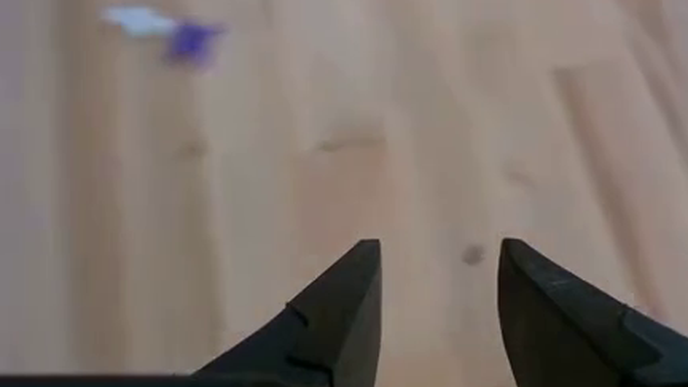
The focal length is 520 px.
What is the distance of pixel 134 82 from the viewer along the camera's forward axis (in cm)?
28.6

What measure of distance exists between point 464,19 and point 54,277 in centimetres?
23.7

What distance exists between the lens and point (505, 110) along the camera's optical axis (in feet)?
0.800

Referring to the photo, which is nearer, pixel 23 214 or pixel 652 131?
pixel 652 131

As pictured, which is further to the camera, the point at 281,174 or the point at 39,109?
the point at 39,109

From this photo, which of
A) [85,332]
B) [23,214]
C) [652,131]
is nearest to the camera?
[652,131]

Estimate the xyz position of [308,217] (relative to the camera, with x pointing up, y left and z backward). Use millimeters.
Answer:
(-11, 16, -247)

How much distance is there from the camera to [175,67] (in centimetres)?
28.4

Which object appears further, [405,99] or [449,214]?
[405,99]

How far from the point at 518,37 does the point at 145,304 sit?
22.1 cm

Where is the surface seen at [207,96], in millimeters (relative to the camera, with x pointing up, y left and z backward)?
(50, 69, -275)

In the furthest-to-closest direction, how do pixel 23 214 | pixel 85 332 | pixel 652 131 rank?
pixel 23 214 → pixel 85 332 → pixel 652 131

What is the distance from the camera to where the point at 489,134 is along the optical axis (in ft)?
0.794

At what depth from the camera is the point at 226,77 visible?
0.277m

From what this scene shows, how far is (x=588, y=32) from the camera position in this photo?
24.8 cm

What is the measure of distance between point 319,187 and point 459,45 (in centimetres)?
10.1

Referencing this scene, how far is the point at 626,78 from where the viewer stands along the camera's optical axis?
0.237m

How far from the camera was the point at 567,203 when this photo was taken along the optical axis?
0.741 feet

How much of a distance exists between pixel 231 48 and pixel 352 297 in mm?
231

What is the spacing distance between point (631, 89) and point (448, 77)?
89 millimetres

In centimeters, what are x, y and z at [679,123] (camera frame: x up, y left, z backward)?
(3.3, -15.7, -22.7)

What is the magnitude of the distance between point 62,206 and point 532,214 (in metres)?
0.227

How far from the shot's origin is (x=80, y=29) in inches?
11.91
